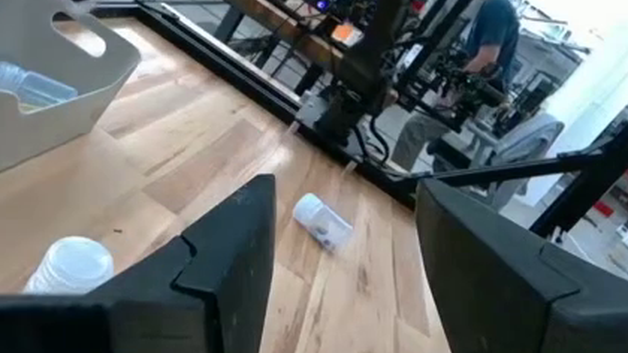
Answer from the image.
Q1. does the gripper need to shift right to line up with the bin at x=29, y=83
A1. no

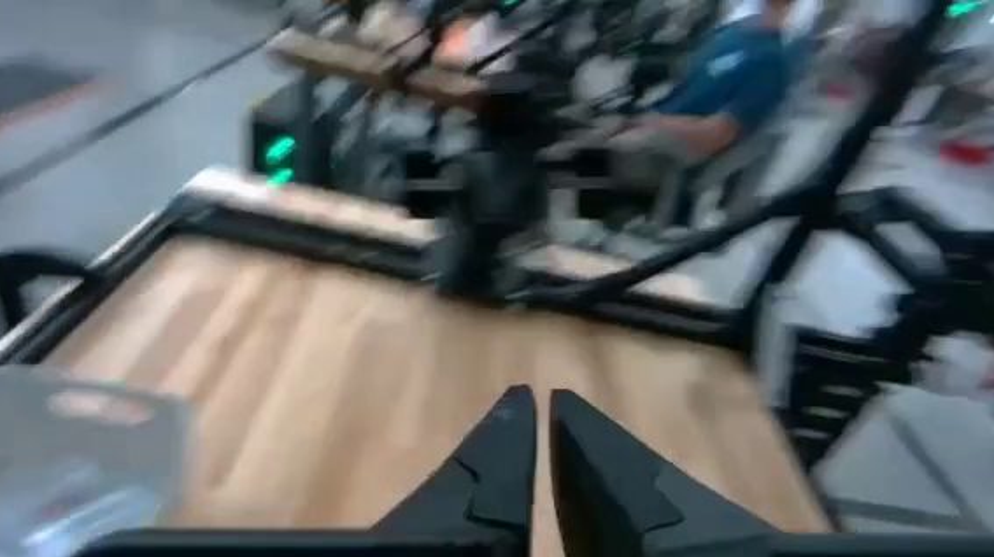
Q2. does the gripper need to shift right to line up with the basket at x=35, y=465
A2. no

